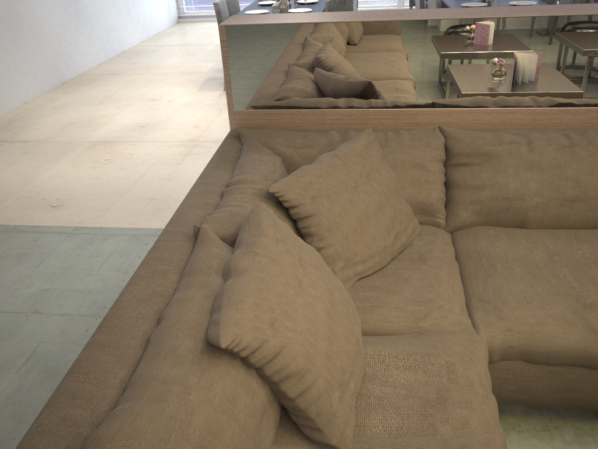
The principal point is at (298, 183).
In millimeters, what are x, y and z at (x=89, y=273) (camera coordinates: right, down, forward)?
(-918, 394, 2258)

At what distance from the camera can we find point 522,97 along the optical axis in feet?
6.06

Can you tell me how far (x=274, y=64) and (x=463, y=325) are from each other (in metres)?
1.12

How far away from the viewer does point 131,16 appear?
22.1 ft

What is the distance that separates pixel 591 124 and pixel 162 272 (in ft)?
5.18

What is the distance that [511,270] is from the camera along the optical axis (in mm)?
1481

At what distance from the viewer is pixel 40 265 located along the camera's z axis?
7.67 feet

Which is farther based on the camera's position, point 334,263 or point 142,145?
point 142,145

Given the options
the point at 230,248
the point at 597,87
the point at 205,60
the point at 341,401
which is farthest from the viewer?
the point at 205,60

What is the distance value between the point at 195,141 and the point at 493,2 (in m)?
2.85

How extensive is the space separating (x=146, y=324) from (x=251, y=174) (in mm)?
631

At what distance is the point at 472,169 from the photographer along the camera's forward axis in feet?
5.57

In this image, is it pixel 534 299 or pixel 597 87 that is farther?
pixel 597 87

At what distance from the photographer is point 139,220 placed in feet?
8.70

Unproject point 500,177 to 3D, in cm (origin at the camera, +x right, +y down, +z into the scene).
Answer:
(64, -2, 165)

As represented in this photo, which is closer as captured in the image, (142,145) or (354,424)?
(354,424)

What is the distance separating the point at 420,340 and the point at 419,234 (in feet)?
1.54

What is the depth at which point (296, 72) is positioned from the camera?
1910 millimetres

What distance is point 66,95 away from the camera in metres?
4.83

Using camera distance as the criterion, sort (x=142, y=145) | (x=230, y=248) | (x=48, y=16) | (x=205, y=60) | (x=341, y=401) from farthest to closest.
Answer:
(x=205, y=60), (x=48, y=16), (x=142, y=145), (x=230, y=248), (x=341, y=401)

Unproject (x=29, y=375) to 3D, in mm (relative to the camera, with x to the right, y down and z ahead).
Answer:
(-912, 648, 1746)

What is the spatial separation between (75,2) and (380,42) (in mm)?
4711

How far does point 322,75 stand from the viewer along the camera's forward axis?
6.24 feet
